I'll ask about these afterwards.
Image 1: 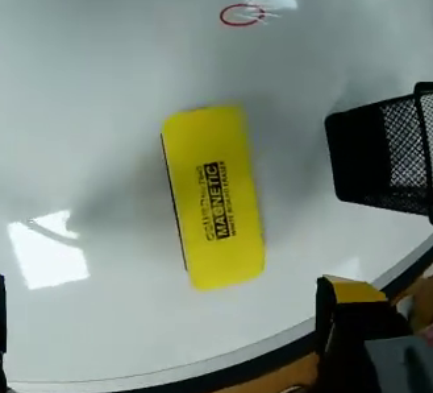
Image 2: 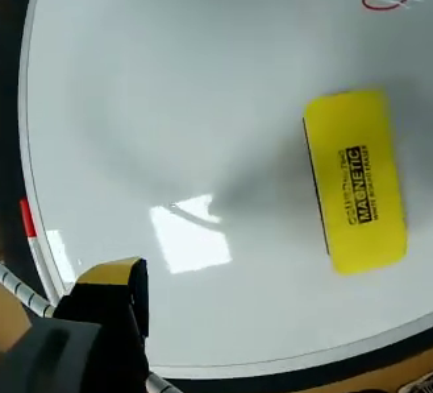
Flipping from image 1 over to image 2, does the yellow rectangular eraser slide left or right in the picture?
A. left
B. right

B

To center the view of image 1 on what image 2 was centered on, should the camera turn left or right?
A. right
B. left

B

